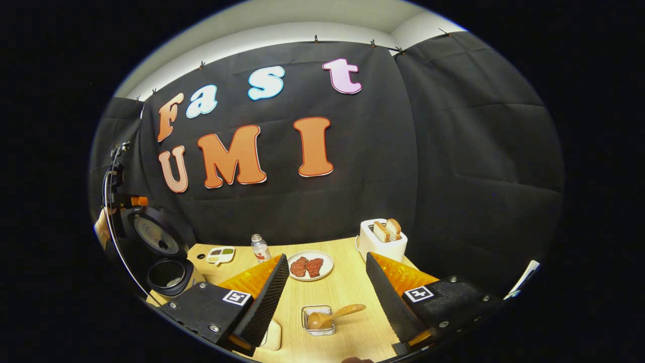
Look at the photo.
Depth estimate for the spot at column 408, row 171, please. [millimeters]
822 millimeters
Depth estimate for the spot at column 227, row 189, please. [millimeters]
716 millimeters
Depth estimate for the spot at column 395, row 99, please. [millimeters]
723 millimeters
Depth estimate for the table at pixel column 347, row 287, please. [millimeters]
431 millimeters
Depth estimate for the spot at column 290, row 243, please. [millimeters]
836 millimeters
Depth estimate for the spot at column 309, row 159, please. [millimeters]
745 millimeters
